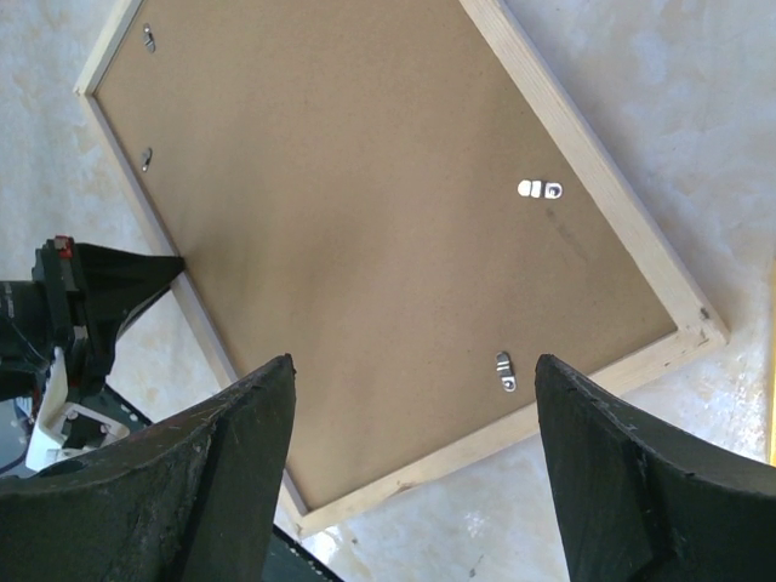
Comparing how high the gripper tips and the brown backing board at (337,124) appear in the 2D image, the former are lower.
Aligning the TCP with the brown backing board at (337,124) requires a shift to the left.
